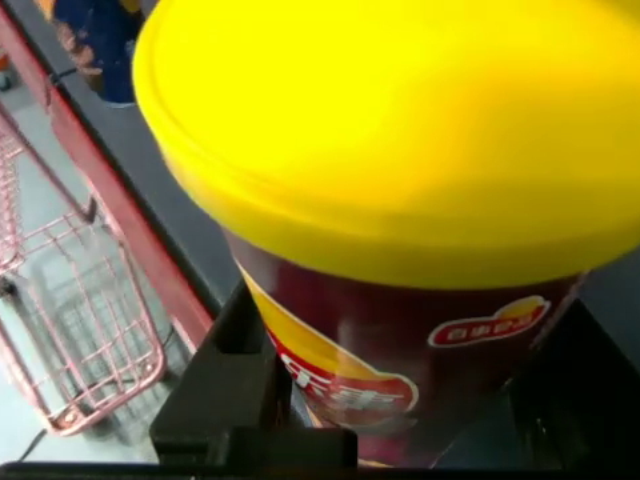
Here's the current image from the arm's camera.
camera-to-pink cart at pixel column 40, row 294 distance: 134.4 centimeters
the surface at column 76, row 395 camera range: 118.6 centimeters
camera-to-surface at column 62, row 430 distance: 112.7 centimeters
